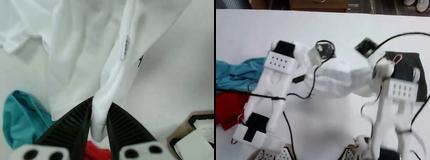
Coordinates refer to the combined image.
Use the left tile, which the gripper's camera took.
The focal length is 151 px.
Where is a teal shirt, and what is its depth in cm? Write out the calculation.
Location: (20, 116)
Edge pixels: (4, 136), (38, 102)
Size in pixels = √((38 - 4)² + (136 - 102)²) = 48 px
Physical size ≈ 8.4 cm
Depth = focal length × physical size / size in pixels = 151 × 8.4 / 48 = 26.4 cm
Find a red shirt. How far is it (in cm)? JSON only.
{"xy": [95, 151], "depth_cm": 26.6}
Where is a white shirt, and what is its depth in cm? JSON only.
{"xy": [84, 56], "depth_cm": 21.9}
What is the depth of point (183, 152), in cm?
23.4
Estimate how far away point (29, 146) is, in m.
0.075
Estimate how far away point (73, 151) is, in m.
0.079
